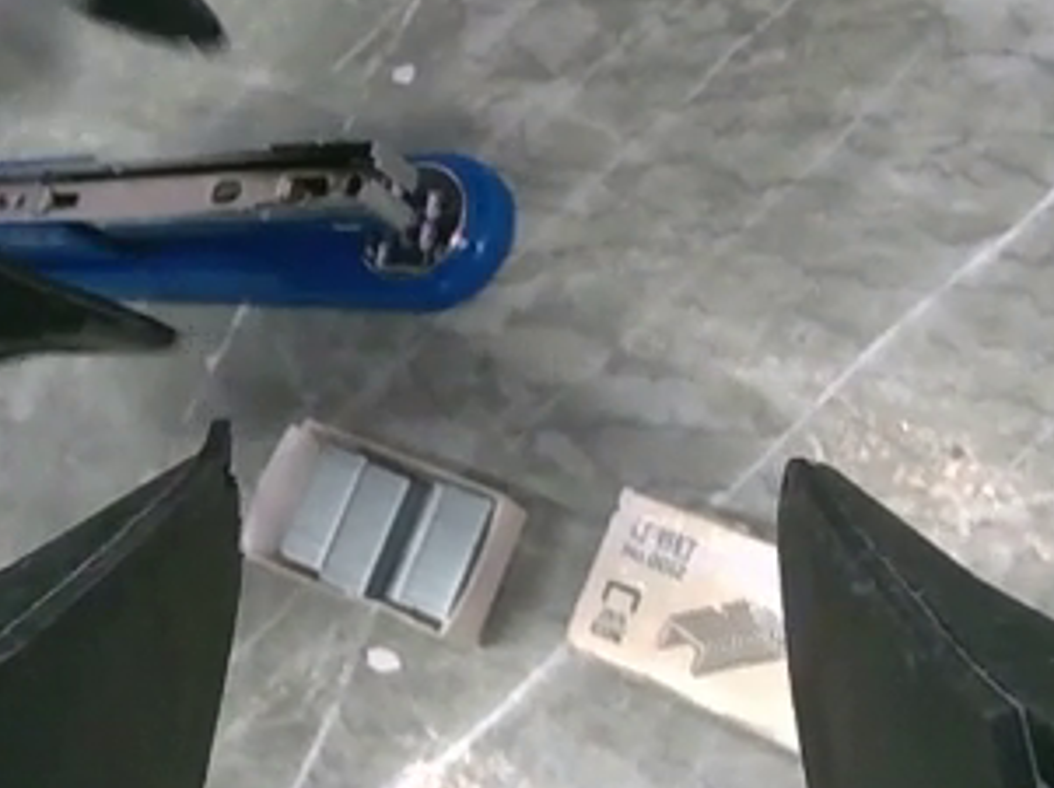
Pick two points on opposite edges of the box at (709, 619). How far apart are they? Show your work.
Actual span: about 3.0 cm
Endpoints: (676, 693), (748, 537)
Apparent span = sqrt((748 - 676)^2 + (693 - 537)^2) = 172 px
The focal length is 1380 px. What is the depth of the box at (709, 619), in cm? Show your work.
Depth = focal length * actual span / apparent span = 1380 * 3.0 / 172 = 24.1 cm
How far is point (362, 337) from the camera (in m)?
0.320
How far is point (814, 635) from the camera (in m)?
0.127
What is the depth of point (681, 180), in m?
0.295
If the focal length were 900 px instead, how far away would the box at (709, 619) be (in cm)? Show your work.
Depth = focal length * actual span / apparent span = 900 * 3.0 / 172 = 15.7 cm
